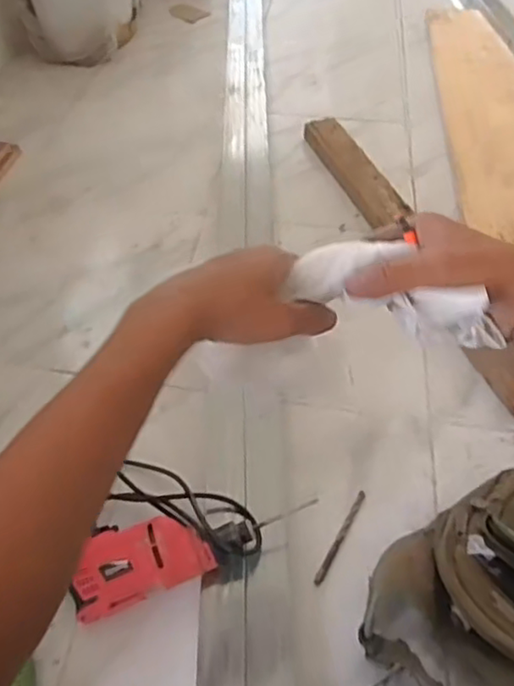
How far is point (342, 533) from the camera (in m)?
0.78
